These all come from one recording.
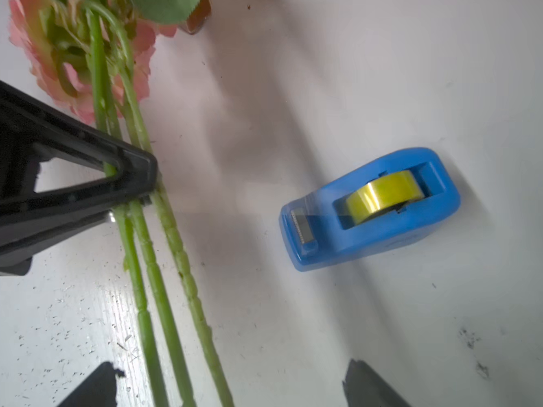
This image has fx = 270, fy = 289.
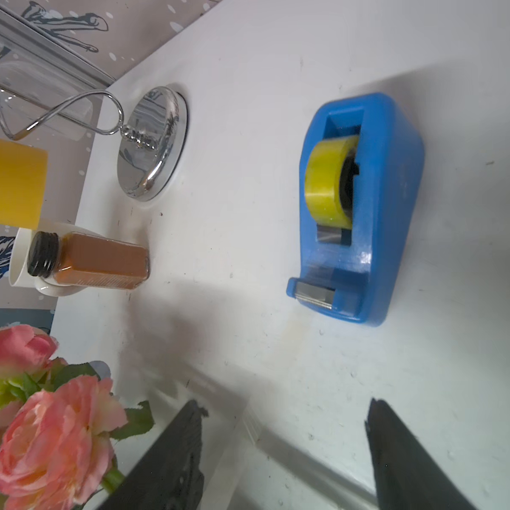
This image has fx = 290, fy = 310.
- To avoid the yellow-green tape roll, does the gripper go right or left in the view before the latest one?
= left
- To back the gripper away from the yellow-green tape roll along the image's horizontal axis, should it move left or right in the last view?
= left
